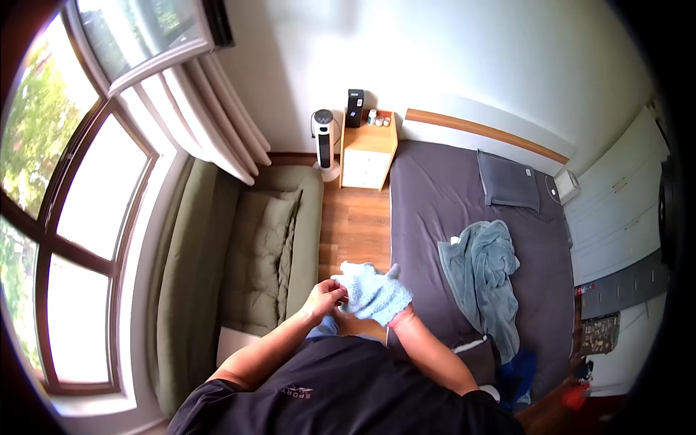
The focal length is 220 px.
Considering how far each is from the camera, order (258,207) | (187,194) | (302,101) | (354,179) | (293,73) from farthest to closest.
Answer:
(354,179) → (258,207) → (302,101) → (293,73) → (187,194)

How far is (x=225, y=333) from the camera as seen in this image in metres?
1.147

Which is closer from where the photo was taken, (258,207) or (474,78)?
(258,207)

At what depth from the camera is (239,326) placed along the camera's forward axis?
3.918ft

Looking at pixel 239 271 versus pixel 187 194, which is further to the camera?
pixel 239 271

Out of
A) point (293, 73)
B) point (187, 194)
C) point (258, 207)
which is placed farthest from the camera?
point (258, 207)

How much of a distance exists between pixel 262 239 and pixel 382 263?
0.823 metres

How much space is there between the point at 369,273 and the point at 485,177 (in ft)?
4.398

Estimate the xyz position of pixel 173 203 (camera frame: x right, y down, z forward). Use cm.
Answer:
(-84.8, -5.0, 93.3)

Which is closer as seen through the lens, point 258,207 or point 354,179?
point 258,207

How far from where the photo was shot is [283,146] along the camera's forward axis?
1.545m

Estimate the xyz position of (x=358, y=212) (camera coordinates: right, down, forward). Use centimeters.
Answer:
(16.1, -0.7, 167.1)

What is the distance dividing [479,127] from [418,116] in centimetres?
46.9

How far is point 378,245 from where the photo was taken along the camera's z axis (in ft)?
5.129

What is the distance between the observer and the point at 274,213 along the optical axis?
1.421m

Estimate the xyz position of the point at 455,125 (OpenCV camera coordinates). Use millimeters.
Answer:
(797, -590, 1269)

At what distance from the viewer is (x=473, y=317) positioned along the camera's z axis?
0.965 m

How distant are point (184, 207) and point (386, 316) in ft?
3.497

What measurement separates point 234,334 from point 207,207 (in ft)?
2.672

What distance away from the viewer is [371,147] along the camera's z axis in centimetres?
134.5

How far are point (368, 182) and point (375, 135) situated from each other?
386mm

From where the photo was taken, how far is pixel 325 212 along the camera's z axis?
1.703 m

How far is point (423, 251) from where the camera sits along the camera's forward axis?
1.134 m
